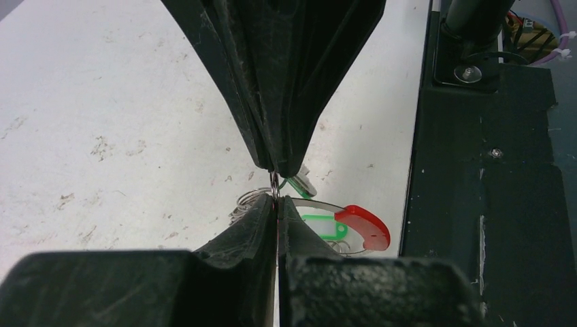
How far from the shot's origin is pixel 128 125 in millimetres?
365

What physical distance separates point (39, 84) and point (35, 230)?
235mm

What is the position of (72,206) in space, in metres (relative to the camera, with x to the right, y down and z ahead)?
(-0.233, 0.042, 0.317)

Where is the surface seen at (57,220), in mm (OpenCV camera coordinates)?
(-244, 57, 310)

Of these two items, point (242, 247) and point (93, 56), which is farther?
point (93, 56)

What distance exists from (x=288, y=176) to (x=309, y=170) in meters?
0.187

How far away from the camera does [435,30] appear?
15.31 inches

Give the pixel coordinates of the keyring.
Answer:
(362, 223)

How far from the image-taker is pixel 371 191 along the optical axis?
292mm

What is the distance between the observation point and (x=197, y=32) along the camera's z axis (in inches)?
3.35

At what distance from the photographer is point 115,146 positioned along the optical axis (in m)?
0.350

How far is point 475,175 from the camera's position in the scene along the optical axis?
289 mm

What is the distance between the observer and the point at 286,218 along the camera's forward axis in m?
0.107

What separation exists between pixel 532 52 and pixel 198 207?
1.478 feet

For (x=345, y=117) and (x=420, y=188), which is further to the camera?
(x=345, y=117)

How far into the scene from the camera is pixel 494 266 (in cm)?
24.7

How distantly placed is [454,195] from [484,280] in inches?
3.03

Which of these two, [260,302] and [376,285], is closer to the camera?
[376,285]

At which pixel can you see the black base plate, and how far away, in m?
(476, 177), 0.288 m
